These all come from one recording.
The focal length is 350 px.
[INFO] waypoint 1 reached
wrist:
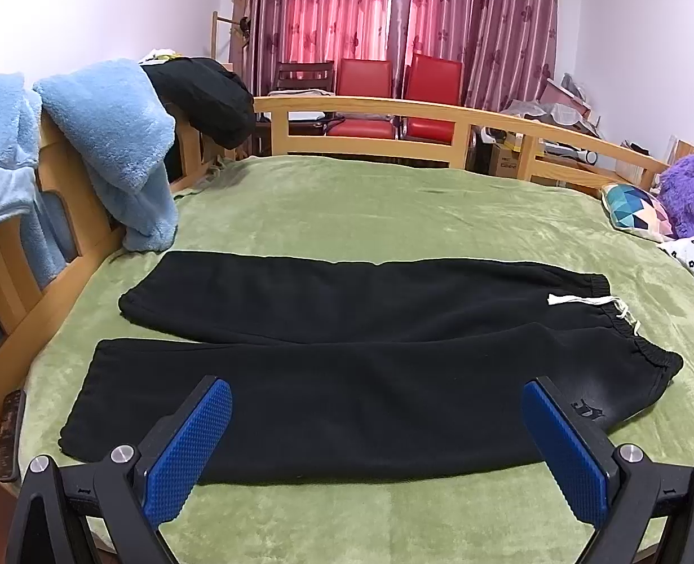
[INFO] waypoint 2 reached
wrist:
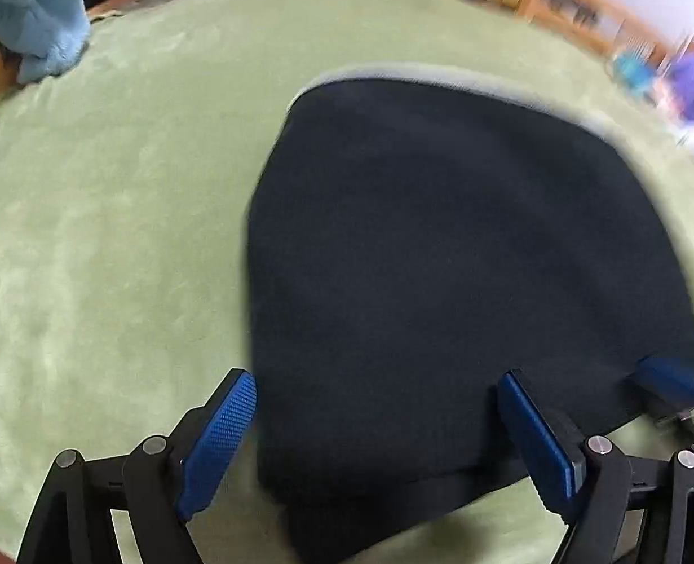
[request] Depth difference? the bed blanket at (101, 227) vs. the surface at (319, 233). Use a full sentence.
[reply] Measured from the camera, the bed blanket at (101, 227) sits behind the surface at (319, 233) by 1.4 in.
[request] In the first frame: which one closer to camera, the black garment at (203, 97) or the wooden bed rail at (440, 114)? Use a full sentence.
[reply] Between the black garment at (203, 97) and the wooden bed rail at (440, 114), the one that comes first in depth is the black garment.
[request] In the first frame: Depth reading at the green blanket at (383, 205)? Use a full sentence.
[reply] The green blanket at (383, 205) appears at a camera distance of 36.5 in.
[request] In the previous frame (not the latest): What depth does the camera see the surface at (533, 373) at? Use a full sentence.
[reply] The surface at (533, 373) appears at a camera distance of 16.3 in.
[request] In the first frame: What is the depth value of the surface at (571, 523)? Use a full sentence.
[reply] From the look of it, the surface at (571, 523) is 10.0 in from the camera.
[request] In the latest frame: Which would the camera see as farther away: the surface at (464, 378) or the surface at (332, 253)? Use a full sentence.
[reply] Looking at the surface at (464, 378) and the surface at (332, 253), the one further back is the surface at (332, 253).
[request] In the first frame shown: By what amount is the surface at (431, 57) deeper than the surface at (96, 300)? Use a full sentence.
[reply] The front-to-back separation from the surface at (96, 300) back to the surface at (431, 57) is 54.9 in.
